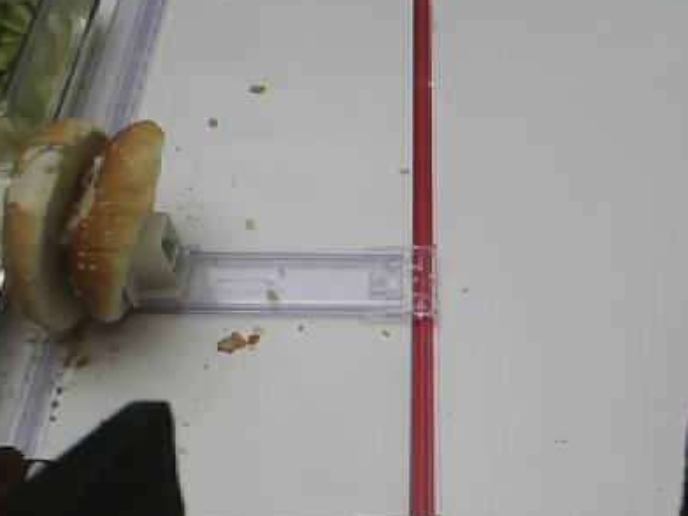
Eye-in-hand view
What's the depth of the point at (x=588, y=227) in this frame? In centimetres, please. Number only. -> 42.3
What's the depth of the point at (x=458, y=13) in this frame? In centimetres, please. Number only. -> 52.5
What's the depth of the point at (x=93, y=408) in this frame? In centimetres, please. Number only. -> 38.0
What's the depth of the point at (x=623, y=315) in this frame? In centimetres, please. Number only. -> 39.2
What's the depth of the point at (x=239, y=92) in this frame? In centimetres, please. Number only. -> 49.0
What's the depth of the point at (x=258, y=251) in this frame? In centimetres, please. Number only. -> 42.3
